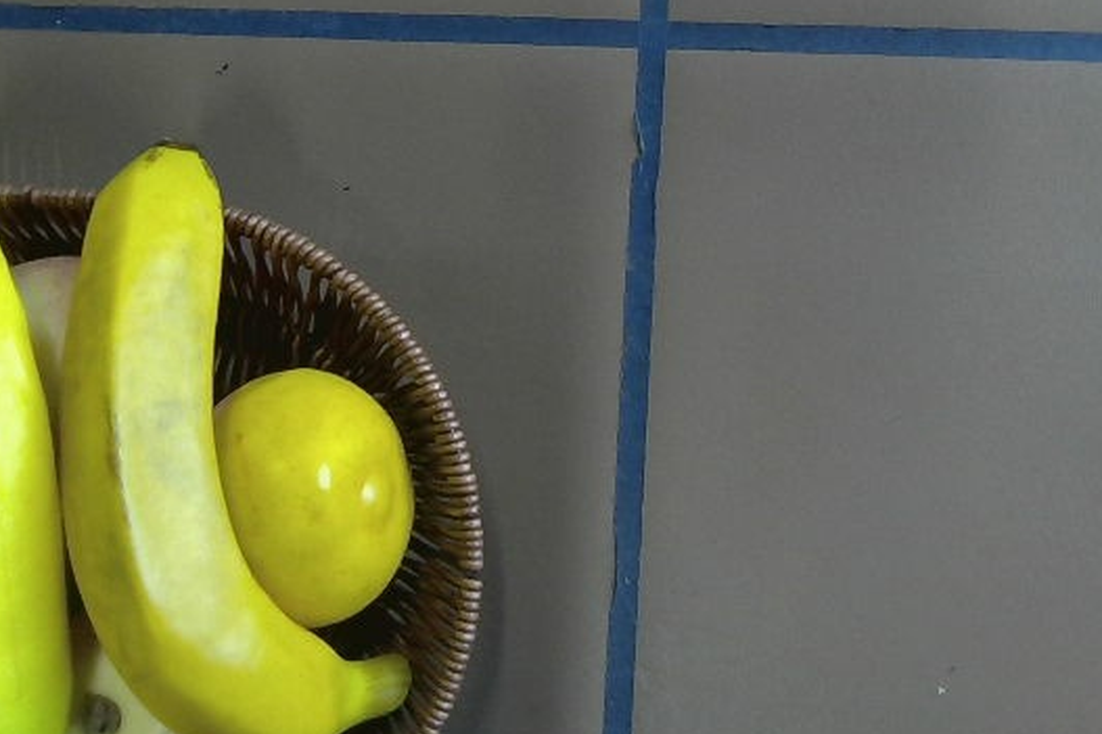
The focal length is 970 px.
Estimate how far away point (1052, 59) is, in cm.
34.0
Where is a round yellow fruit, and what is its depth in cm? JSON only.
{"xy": [316, 494], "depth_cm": 27.6}
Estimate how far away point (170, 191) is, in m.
0.281
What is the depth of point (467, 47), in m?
0.355
